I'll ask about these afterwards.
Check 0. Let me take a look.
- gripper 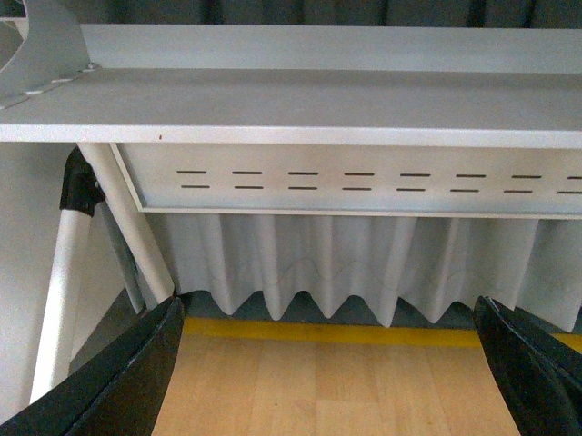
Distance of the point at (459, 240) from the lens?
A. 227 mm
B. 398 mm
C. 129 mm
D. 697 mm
D
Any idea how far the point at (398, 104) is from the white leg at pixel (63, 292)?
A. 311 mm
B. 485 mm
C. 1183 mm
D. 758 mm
B
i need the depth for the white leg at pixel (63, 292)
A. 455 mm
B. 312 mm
A
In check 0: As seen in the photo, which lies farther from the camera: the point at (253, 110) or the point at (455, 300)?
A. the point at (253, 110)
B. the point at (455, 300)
B
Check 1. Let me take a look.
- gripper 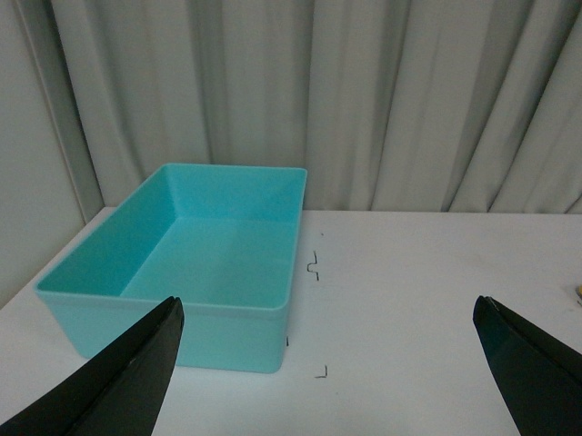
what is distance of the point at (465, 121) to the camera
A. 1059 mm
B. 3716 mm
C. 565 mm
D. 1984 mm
C
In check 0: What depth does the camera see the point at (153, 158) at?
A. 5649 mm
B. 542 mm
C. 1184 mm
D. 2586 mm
B
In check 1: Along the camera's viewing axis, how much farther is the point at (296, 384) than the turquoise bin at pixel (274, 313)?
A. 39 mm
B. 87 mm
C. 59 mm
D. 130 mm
C
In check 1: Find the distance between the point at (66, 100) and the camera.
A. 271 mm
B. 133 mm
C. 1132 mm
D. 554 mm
D
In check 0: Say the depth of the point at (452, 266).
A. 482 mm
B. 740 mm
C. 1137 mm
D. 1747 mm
B
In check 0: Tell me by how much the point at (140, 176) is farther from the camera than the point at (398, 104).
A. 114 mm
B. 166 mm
A
